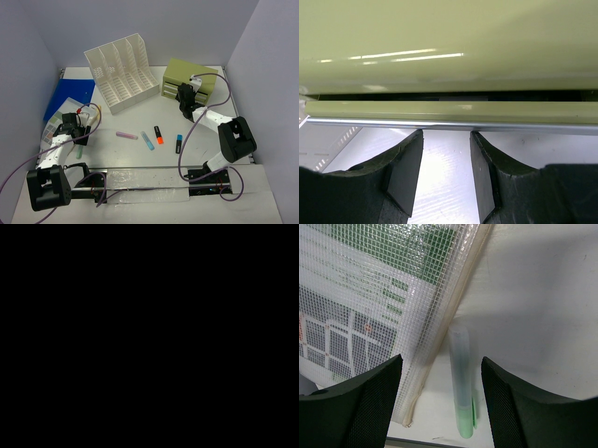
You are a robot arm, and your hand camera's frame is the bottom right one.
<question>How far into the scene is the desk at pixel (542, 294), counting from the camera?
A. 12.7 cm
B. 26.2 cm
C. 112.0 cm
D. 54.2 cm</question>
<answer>A</answer>
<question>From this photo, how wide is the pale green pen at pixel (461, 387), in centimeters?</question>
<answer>1.7 cm</answer>
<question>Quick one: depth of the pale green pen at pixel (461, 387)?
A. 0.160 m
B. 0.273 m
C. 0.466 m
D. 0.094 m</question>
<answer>A</answer>
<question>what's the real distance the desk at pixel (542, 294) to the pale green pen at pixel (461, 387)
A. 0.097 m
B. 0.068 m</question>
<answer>A</answer>
